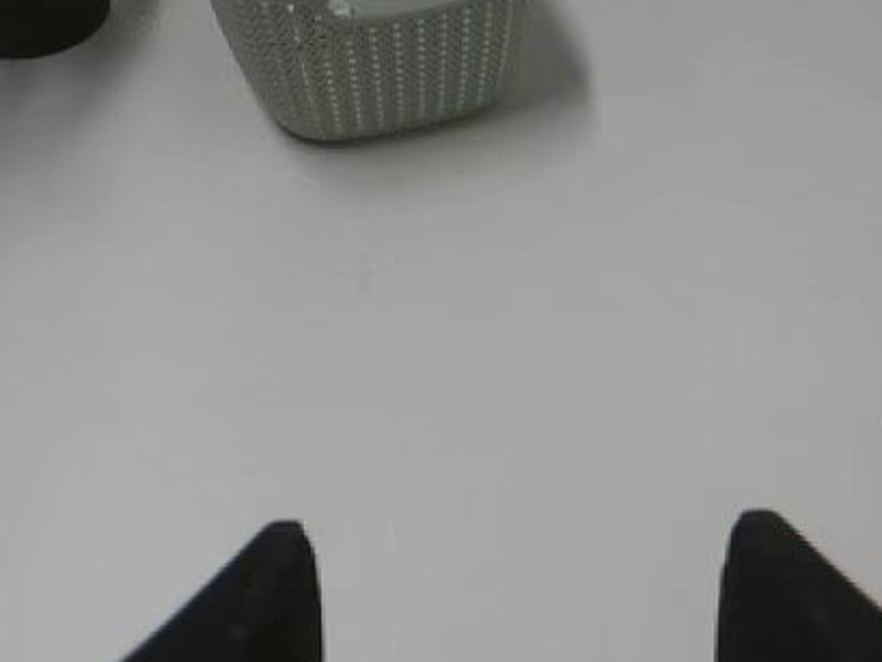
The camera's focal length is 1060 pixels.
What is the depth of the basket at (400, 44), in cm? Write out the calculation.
True span ≈ 13.3 cm
Opposite edges: (218, 19), (525, 19)
Span in the image = 525 - 218 = 307 px
Depth = focal length × true span / span in the image = 1060 × 13.3 / 307 = 45.9 cm
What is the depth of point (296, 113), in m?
0.478
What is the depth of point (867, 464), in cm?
39.7
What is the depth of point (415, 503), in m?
0.381
